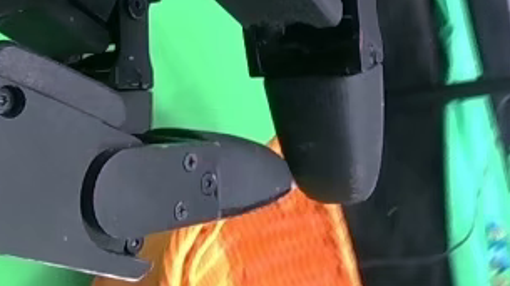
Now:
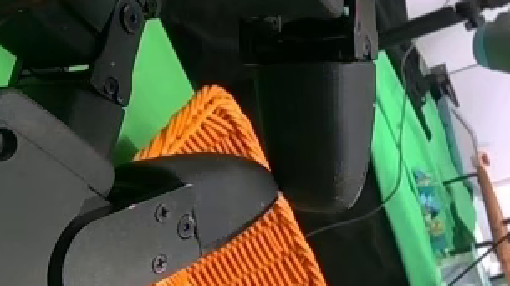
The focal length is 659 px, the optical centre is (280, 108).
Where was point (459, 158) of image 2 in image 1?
out of view
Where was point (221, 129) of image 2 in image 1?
hidden
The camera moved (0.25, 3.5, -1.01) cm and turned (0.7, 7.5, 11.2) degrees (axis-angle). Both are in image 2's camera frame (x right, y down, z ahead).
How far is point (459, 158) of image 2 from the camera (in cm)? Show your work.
Same point in image 1: out of view, so can't triangulate
Depth ≈ 162.7 cm
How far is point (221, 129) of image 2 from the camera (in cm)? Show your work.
Same point in image 1: hidden, so can't triangulate
Depth ≈ 46.4 cm
